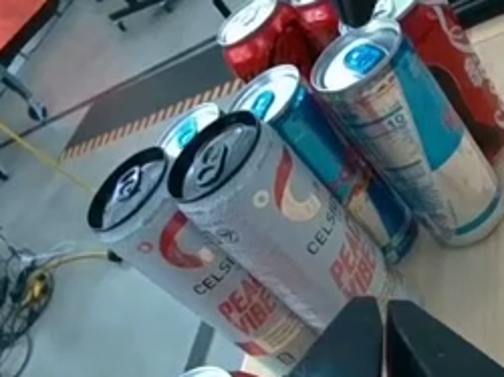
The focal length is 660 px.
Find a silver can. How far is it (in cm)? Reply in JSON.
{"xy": [246, 192], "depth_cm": 28.3}
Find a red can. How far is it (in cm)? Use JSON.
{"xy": [265, 41], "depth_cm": 46.0}
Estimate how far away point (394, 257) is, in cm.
40.7
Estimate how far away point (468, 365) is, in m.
0.078
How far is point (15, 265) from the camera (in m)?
3.033
